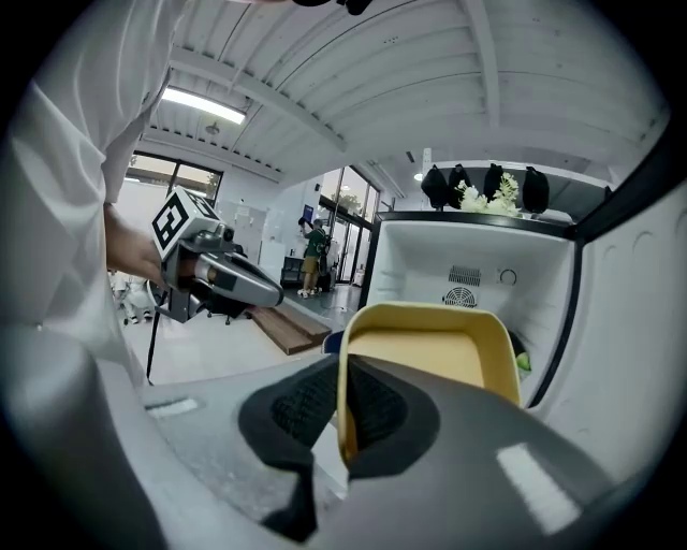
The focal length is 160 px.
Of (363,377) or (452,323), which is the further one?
(452,323)

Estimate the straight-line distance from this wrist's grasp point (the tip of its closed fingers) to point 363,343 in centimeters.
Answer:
3.8

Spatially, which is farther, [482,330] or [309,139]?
[309,139]

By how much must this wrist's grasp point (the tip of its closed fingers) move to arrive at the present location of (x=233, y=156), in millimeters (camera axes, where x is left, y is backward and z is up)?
(3628, -4049, 3900)

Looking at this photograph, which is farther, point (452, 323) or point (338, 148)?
point (338, 148)

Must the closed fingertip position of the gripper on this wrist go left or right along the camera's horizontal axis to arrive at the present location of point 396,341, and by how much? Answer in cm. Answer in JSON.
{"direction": "right", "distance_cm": 5.7}

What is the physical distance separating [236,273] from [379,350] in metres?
0.175

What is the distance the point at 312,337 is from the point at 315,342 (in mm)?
113

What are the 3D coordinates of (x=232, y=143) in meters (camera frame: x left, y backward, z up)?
(3.401, -3.676, 3.965)

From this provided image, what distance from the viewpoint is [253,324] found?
11.420 feet

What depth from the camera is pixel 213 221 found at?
193 millimetres

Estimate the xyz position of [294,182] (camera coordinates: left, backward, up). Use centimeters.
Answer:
(175.2, -543.2, 328.9)

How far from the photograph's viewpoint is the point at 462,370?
0.129 m

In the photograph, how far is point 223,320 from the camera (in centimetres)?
326.4

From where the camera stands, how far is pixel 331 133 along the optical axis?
3.175 meters

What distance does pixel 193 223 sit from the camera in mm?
162

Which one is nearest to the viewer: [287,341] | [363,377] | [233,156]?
[363,377]

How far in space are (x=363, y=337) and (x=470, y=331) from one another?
121 millimetres

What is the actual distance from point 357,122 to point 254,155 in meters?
3.648

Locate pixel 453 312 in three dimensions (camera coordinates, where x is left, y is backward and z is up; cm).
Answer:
(-10.6, -13.5, -3.9)

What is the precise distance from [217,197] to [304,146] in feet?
10.059

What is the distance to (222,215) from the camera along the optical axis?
4148 millimetres

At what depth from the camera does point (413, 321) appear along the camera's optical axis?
0.140 metres

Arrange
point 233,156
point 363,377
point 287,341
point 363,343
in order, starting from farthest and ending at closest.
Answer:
point 233,156, point 287,341, point 363,343, point 363,377

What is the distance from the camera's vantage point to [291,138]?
3443mm

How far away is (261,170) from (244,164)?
0.627 m

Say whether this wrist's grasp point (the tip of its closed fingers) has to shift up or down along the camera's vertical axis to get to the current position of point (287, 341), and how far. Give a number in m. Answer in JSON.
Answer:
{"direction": "down", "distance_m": 1.304}
